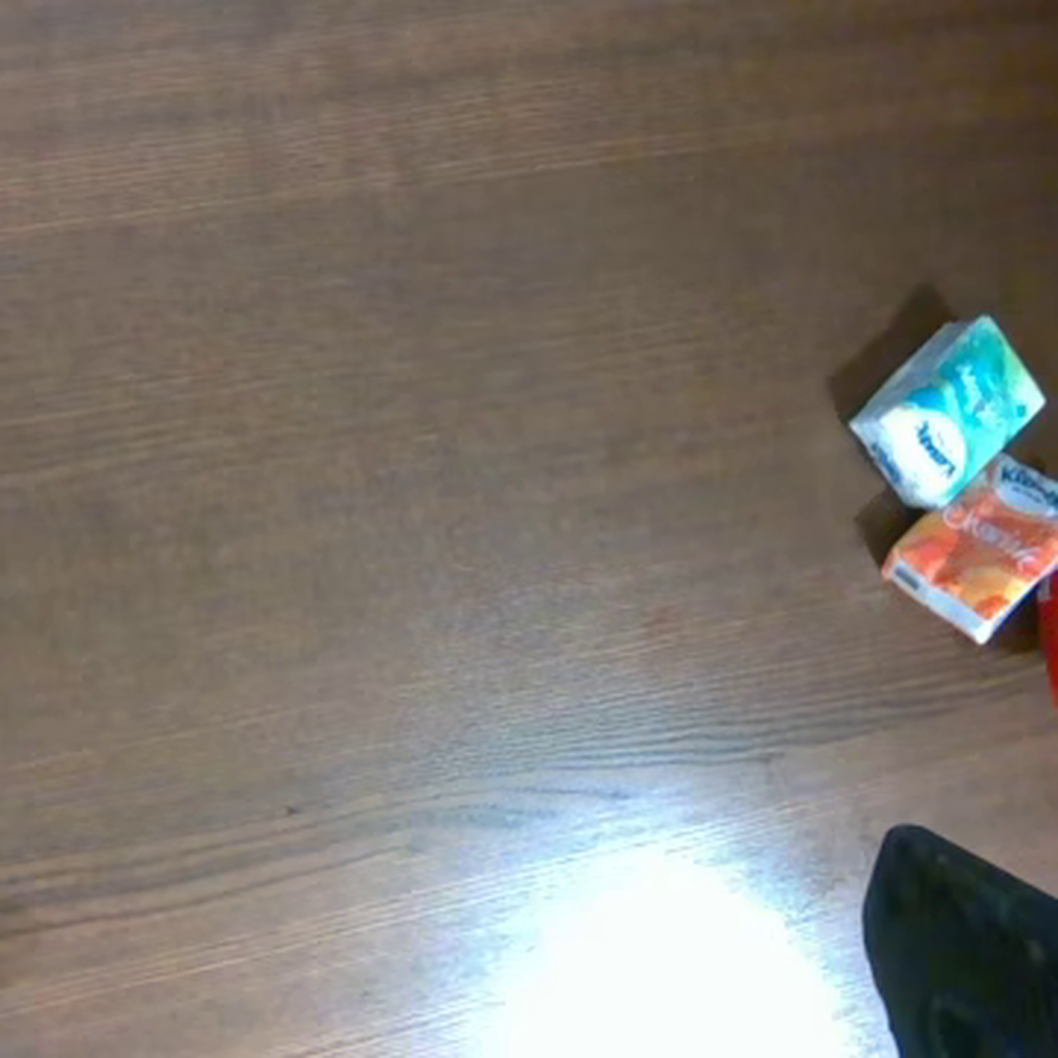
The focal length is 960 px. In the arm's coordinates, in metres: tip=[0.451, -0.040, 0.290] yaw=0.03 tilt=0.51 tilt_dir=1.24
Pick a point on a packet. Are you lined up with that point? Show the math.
Packet: at (983, 548)
Spot straight below the gripper: (262, 645)
Offset right in the image ≈ 0.310 m
Offset up in the image ≈ 0.042 m
Image right, in the arm's axes = (cos(yaw), sin(yaw)) = (cos(0.03), sin(0.03)) = (1.000, 0.030)
Image up, in the arm's axes = (-sin(yaw), cos(yaw)) = (-0.030, 1.000)
Move = offset right × image right + offset up × image up = 0.310 × (1.000, 0.030) + 0.042 × (-0.030, 1.000) = (0.309, 0.051) m
Goal = tip + move = (0.451, -0.040) + (0.309, 0.051) = (0.760, 0.011) m
Distance to move = √(0.309² + 0.051²) = 0.313 m
Lined up (within 0.02 m)? 0.313 ≥ 0.02, so no
